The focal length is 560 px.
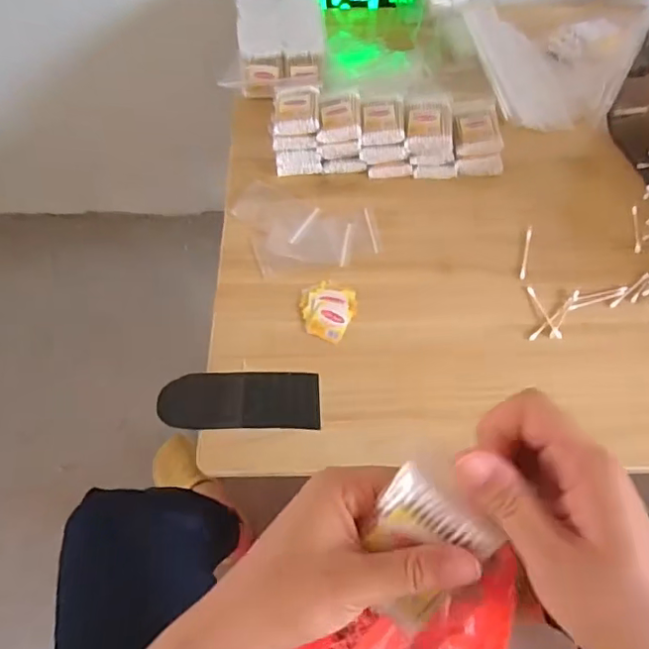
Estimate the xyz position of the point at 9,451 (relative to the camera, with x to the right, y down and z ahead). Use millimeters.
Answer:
(-700, 282, 1245)

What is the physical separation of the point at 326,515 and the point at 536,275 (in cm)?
48.4

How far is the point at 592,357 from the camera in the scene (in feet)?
2.02

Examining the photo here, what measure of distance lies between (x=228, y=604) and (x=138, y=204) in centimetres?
155.9

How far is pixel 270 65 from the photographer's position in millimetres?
782

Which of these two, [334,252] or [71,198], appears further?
[71,198]

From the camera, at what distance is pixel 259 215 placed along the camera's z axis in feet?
2.33

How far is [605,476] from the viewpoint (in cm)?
23.9

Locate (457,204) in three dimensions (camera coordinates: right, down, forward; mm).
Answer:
(170, -154, 720)

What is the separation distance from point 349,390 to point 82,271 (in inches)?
39.55

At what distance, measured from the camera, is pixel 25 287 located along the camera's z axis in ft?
4.37

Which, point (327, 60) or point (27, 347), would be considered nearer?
point (327, 60)

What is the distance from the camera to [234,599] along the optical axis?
26.6 centimetres

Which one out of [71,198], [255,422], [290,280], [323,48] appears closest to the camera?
[255,422]

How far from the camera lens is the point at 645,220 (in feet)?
2.34

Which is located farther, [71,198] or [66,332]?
[71,198]

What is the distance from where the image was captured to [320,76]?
0.80 meters

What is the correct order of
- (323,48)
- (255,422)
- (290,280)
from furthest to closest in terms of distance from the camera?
1. (323,48)
2. (290,280)
3. (255,422)

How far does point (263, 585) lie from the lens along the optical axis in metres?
0.27

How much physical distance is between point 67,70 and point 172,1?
0.35 m

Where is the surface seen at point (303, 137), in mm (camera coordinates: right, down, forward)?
(-26, -238, 712)

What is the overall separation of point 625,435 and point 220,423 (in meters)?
0.42

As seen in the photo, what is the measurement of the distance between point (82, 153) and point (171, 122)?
10.92 inches
